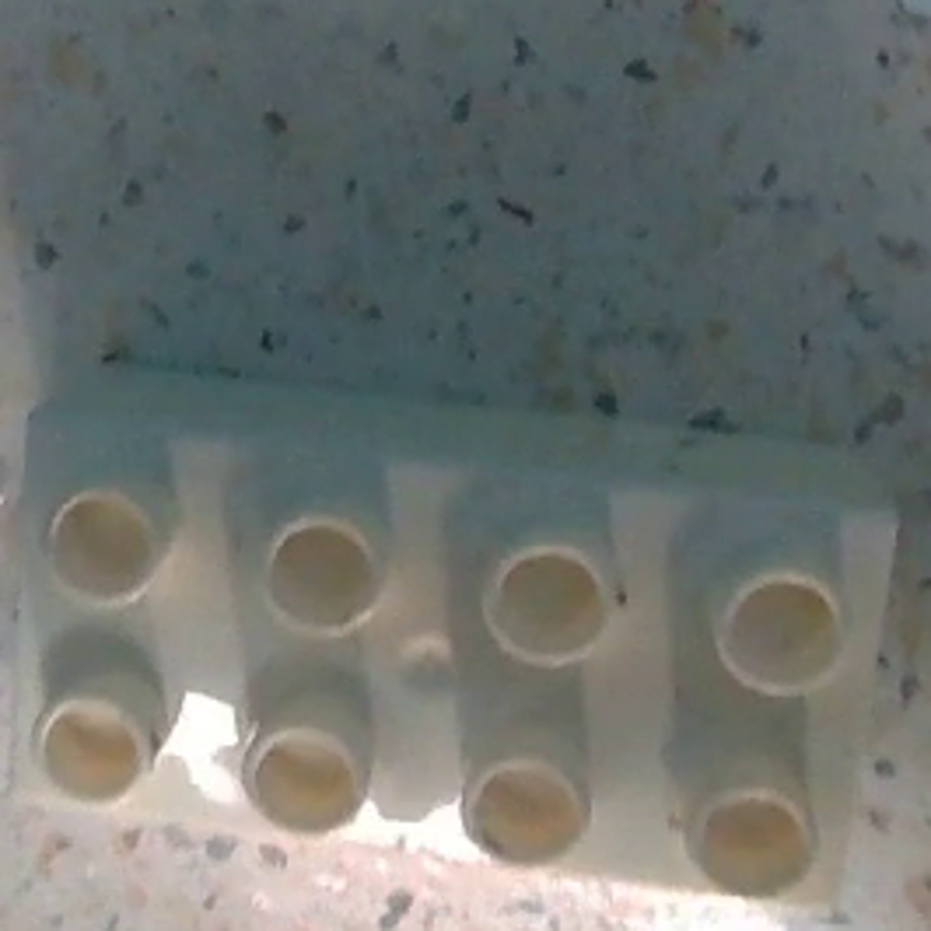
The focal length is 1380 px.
The physical width of the white lego at (456, 649) comes out to 33 mm.
Taking its longest dimension, the white lego at (456, 649) measures about 63 mm.
